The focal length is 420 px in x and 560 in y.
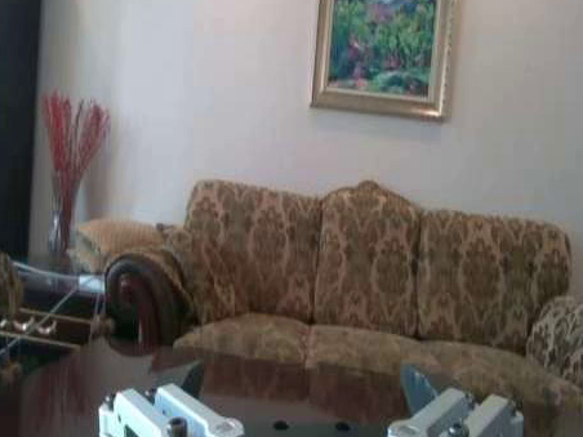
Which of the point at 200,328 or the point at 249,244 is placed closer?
the point at 200,328

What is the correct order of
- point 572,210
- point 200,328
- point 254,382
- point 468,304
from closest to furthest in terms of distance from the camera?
1. point 254,382
2. point 200,328
3. point 468,304
4. point 572,210

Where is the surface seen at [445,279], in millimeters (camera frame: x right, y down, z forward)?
(792, 233, 2162)

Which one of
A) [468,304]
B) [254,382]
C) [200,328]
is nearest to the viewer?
[254,382]

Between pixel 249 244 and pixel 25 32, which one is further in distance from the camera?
pixel 25 32

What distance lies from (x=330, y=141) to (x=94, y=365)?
182.7 centimetres

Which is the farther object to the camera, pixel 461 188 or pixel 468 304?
pixel 461 188

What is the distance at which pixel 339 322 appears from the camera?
2161mm

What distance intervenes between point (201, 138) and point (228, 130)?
6.92 inches

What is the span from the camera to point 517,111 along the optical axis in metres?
2.489

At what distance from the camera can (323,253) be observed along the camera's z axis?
2.259 metres

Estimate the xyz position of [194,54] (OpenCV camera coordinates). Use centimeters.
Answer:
(-61.4, -77.5, 264.7)

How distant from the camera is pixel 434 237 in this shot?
222.2 cm

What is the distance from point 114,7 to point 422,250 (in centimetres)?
221.7

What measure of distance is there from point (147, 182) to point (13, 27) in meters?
1.034

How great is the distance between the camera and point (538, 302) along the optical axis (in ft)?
6.946

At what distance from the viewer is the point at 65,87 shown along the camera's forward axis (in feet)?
8.884

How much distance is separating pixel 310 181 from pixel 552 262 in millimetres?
1332

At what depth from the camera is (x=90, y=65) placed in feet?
8.847

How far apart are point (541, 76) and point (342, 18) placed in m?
1.186

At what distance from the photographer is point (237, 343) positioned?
65.36 inches

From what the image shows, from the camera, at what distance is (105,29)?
2.695 m

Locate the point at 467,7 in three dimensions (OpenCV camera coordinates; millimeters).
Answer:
(1041, -940, 2521)
